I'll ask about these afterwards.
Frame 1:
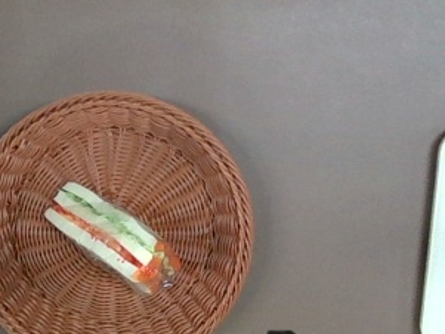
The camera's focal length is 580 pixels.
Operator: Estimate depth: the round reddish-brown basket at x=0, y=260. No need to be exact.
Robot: 59 centimetres from the camera.
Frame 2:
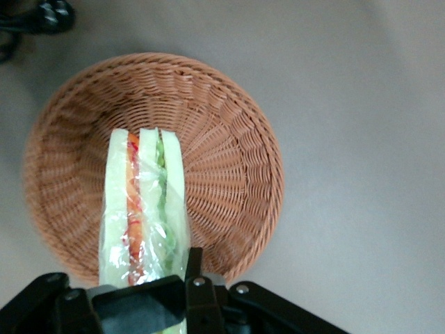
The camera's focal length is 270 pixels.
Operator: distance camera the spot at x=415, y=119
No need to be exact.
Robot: 36 centimetres.
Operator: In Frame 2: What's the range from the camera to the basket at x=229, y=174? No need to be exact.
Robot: That's 35 centimetres.
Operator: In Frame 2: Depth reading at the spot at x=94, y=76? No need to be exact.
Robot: The depth is 29 centimetres.
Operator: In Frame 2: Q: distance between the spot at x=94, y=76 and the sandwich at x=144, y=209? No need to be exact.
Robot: About 20 centimetres, straight-line.
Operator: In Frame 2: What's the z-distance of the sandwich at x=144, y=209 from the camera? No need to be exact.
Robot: It's roughly 16 centimetres from the lens.
